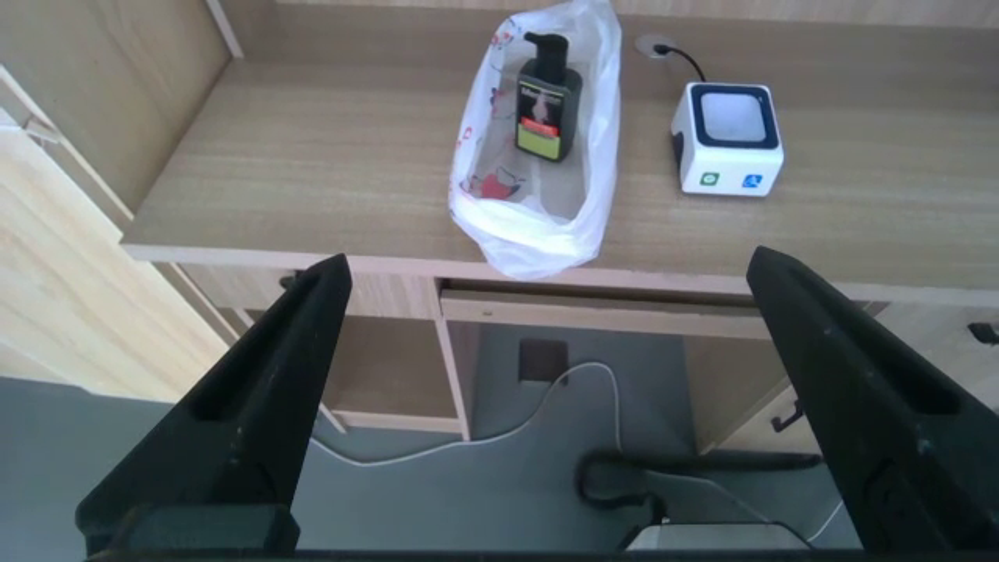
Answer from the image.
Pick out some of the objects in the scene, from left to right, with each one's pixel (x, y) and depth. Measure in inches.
dark green pump bottle: [548, 94], 20.7 in
white cube device: [726, 141], 20.9 in

